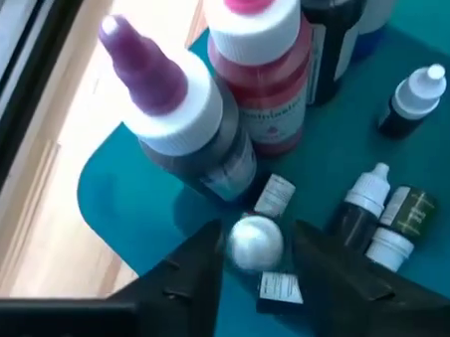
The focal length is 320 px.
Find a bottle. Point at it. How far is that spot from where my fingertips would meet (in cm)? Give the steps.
Where the fingertips would meet: at (264, 237), depth ≈ 11.0 cm
Bottle: at (414, 101), depth ≈ 13.8 cm
Forward = object depth − fingertip depth = 13.8 − 11.0 = 2.8 cm
Right of the fingertips ≈ 6.8 cm
Down from the fingertips ≈ -5.4 cm
Total distance = √(forward² + right² + down²) = √(2.8² + 6.8² + (-5.4)²) = 9.1 cm
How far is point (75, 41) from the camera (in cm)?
23.3
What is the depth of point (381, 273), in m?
0.070
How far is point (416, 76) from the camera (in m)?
0.137
